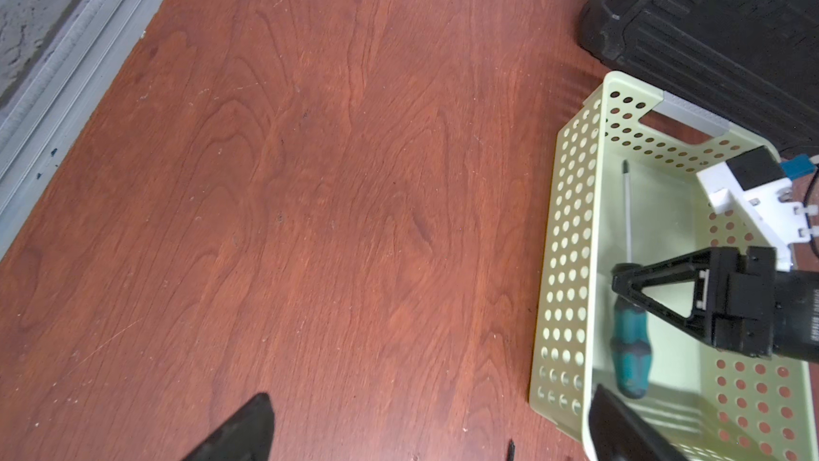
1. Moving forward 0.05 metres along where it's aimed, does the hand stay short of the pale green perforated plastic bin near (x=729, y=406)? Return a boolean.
true
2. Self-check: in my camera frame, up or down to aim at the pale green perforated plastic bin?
down
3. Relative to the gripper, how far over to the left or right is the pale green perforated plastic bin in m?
0.271 metres to the right
